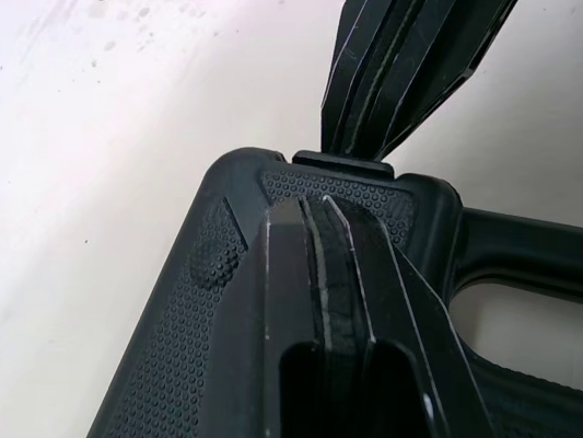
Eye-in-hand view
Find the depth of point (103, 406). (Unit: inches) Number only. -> 3.9
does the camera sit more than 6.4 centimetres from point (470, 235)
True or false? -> true
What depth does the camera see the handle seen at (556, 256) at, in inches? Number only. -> 3.9
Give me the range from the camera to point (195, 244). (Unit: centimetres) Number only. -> 11.1
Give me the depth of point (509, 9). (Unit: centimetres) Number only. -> 9.4
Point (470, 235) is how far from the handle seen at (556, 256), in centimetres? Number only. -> 1.9
